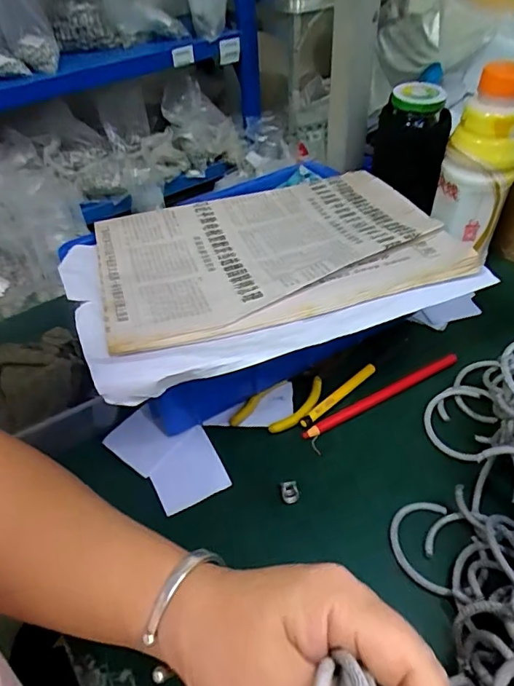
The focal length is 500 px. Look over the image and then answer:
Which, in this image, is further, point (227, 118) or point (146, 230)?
point (227, 118)

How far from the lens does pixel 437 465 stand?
1.233 ft

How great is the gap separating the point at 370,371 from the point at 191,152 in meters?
2.021

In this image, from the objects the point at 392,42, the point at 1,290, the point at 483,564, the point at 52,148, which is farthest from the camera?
the point at 52,148

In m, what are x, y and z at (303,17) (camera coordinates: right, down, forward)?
(0.153, -1.060, 1.619)

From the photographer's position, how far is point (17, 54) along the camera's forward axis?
7.176 feet

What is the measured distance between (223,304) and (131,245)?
130 millimetres

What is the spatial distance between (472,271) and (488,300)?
0.164 meters

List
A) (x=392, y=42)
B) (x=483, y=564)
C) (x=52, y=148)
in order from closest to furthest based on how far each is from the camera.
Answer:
(x=483, y=564) < (x=392, y=42) < (x=52, y=148)

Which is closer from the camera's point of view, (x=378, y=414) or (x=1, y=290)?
(x=378, y=414)

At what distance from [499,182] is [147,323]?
344 mm

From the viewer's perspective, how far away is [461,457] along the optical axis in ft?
1.245

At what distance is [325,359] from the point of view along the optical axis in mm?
442

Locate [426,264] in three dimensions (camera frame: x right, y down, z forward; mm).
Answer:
(126, -58, 370)

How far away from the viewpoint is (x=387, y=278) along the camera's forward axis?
14.32 inches

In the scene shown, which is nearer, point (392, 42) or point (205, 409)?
point (205, 409)

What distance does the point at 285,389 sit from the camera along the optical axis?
434 mm

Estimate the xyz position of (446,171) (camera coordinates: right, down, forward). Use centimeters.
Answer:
(18.0, -16.2, 47.2)

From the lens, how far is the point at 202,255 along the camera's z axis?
41.8 cm

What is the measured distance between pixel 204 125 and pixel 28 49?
2.711 feet

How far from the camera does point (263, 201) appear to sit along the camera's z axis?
19.01 inches

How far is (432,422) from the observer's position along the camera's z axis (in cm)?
39.9

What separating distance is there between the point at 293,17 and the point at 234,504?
5.637 feet
